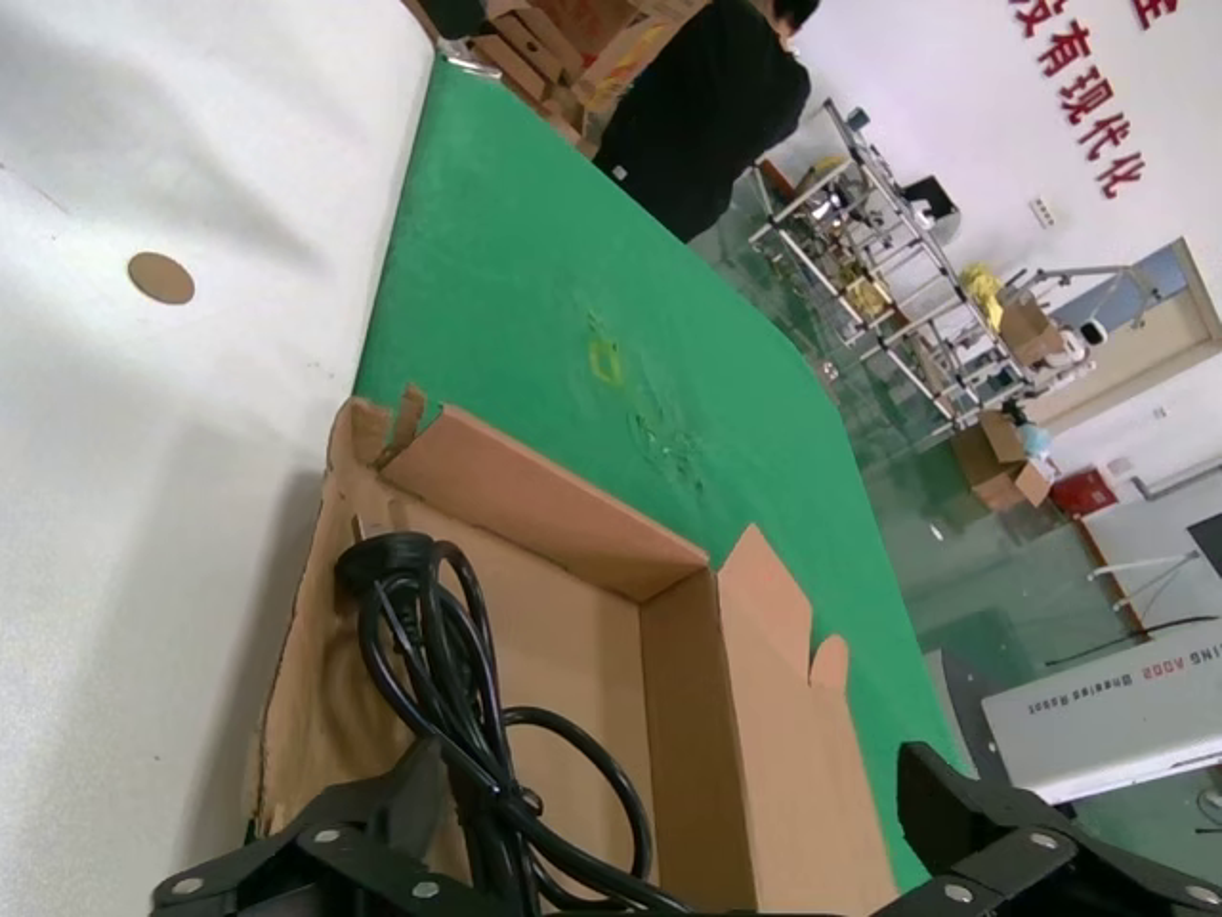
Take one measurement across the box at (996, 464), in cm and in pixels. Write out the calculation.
True size ≈ 60.1 cm
Endpoints: (973, 426), (1020, 502)
Size in the image = √((1020 - 973)² + (502 - 426)²) = 89 px
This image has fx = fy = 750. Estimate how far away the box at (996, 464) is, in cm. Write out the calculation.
Depth = focal length × true size / size in the image = 750 × 60.1 / 89 = 506.5 cm
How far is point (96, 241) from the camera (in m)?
0.296
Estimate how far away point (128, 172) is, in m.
0.325
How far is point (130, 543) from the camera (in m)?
0.247
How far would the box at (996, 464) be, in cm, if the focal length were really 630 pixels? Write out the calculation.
Depth = focal length × true size / size in the image = 630 × 60.1 / 89 = 425.4 cm
